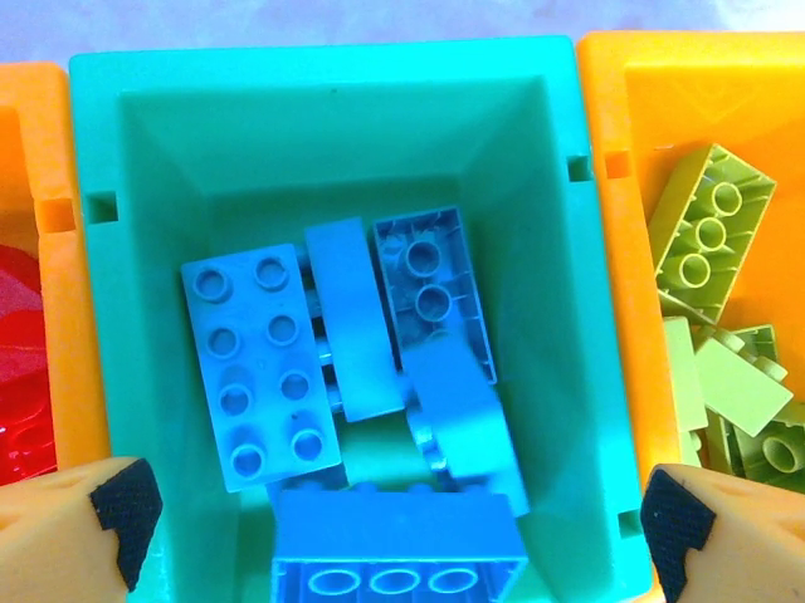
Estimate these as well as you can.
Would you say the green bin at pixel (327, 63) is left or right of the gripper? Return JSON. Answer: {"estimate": "left"}
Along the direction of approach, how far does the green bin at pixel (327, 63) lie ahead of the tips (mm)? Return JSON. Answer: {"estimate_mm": 60}
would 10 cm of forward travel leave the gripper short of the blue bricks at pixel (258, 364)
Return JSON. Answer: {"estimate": false}
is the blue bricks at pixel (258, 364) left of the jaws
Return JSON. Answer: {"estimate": true}
